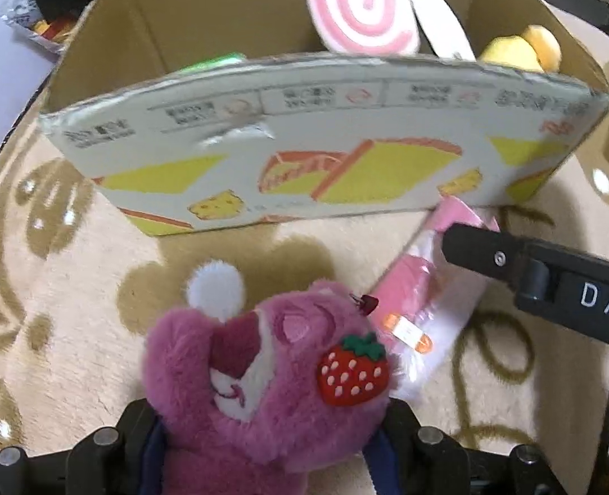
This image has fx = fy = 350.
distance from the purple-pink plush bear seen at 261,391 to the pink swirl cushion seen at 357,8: 0.18 m.
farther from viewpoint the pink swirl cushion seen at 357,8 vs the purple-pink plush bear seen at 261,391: The pink swirl cushion.
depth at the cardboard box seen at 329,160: 0.14 m.
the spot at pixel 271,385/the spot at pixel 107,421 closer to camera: The spot at pixel 271,385.
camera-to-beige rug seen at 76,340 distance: 0.17 m.
